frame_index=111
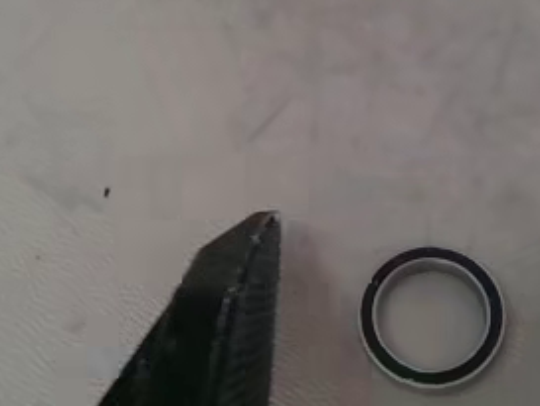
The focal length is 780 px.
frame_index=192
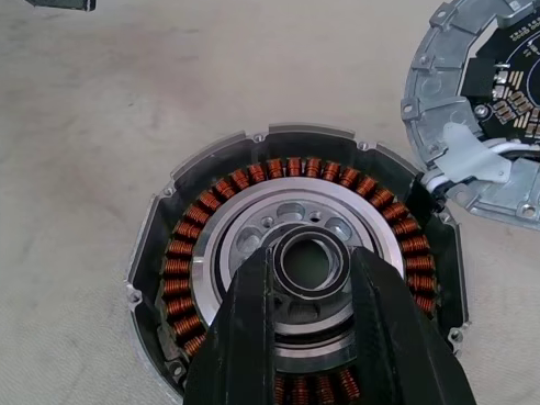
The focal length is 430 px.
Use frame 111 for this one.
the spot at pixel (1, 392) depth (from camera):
4.4 inches
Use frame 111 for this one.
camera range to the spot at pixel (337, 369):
4.2 inches
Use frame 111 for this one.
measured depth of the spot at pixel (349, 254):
4.4 inches
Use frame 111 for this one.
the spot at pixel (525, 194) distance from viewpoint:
4.4 inches
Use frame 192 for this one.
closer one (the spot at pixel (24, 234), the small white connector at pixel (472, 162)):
The small white connector at pixel (472, 162)
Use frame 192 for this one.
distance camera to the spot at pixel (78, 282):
5.6 inches
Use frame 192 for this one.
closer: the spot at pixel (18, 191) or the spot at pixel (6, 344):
The spot at pixel (6, 344)
